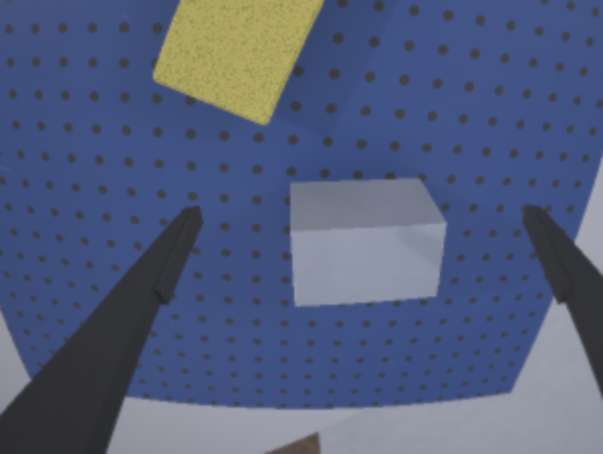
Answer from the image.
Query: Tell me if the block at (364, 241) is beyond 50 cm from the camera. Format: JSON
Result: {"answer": false}
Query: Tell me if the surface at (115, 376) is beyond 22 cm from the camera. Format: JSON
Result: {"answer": false}
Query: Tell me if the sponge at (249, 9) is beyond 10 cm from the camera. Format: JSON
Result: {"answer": true}
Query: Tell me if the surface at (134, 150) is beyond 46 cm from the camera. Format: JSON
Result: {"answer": false}
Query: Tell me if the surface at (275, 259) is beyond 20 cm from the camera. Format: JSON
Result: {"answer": true}
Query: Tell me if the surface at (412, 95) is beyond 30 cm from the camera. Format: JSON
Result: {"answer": false}
